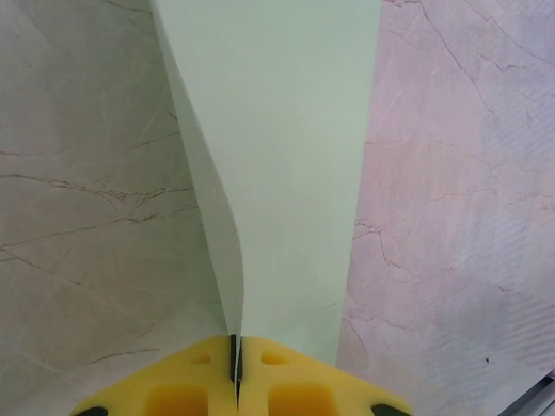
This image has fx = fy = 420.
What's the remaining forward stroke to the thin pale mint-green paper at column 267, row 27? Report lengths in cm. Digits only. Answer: 5.2
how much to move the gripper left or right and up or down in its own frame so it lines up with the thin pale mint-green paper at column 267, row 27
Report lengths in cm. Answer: right by 0.8; up by 6.5
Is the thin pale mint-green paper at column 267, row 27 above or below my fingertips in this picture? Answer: Above
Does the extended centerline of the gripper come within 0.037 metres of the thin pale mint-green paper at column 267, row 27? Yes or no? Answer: No
